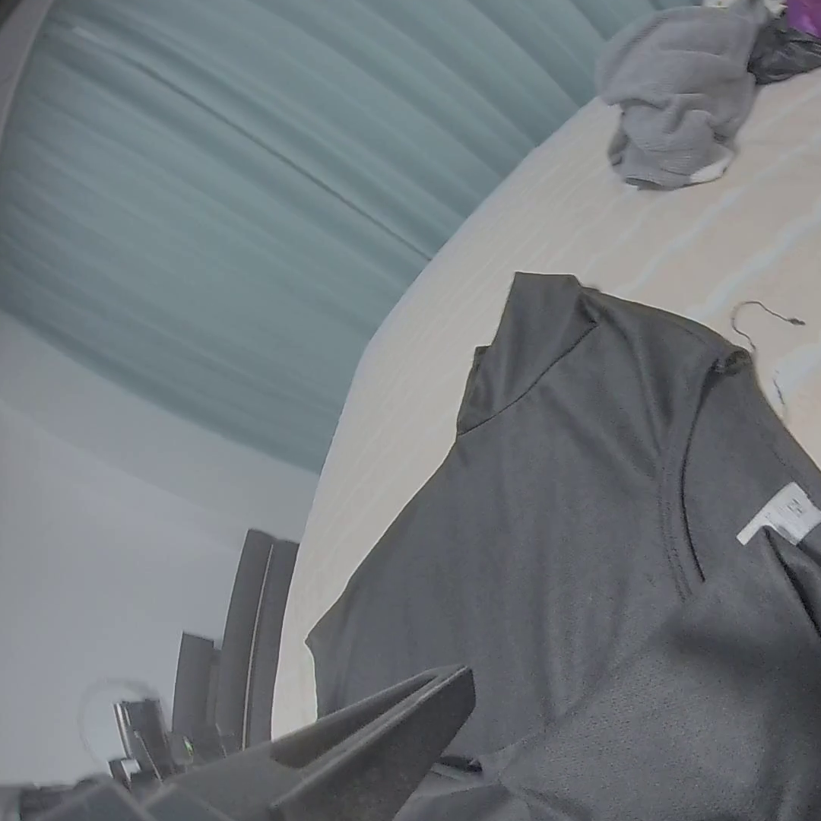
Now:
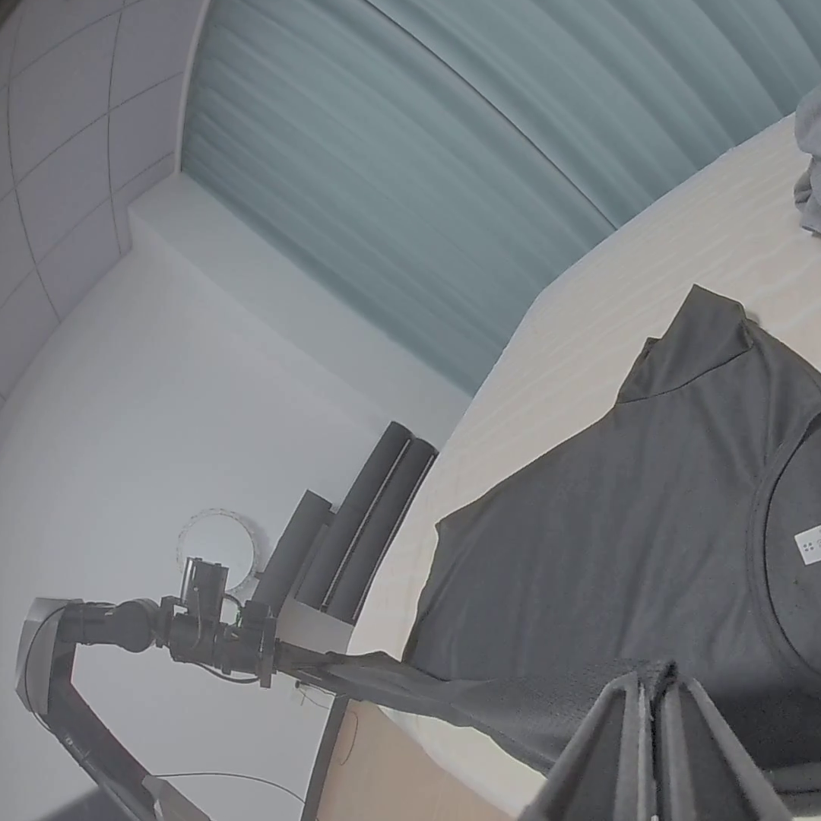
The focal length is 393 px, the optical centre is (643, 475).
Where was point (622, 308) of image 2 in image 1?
[447, 330]
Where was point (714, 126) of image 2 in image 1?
[514, 133]
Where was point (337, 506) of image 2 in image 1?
[219, 641]
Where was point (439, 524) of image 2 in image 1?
[309, 639]
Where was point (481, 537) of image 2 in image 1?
[354, 643]
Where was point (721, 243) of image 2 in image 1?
[539, 231]
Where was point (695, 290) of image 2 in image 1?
[517, 277]
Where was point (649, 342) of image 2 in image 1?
[478, 352]
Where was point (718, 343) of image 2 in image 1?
[558, 327]
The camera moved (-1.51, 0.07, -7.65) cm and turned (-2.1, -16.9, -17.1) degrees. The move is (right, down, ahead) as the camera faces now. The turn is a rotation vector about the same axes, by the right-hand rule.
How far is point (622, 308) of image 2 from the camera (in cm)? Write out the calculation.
In image 1: (447, 330)
Lens distortion: too large to triangulate
Depth ≈ 64.9 cm
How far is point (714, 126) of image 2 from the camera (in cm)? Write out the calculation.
In image 1: (514, 133)
Lens distortion: too large to triangulate
Depth ≈ 109.0 cm
